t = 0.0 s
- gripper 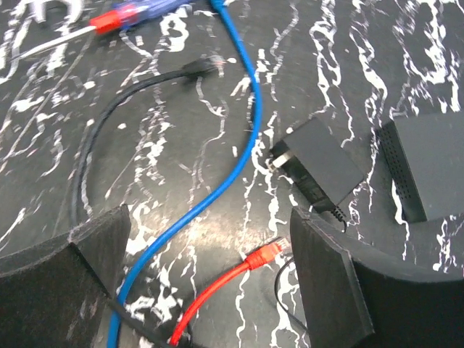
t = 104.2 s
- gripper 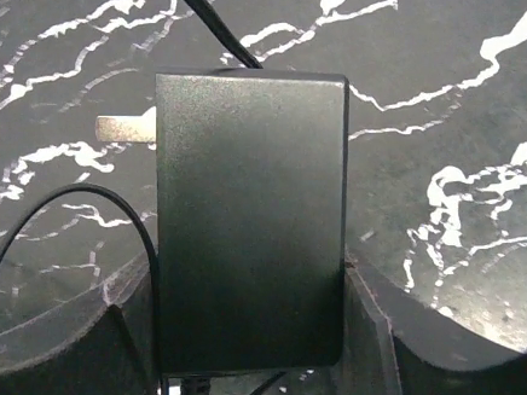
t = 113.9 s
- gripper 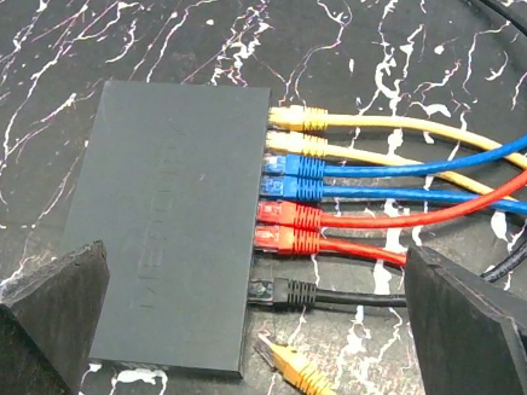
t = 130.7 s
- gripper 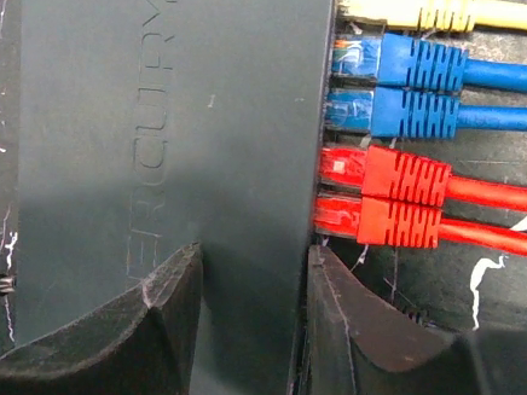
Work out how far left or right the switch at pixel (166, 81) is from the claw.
Left: 2.4 centimetres
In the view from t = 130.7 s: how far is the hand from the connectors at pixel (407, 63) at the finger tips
6.7 centimetres
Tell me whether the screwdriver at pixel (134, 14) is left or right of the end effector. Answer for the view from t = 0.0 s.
Left
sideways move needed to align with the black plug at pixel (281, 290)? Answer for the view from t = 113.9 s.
Right: 0.9 centimetres
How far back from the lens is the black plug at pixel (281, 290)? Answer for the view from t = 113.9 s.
26.3 centimetres
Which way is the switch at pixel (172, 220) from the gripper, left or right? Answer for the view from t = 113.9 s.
Left
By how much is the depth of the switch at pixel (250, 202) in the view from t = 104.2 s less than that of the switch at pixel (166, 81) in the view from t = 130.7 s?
2.6 centimetres
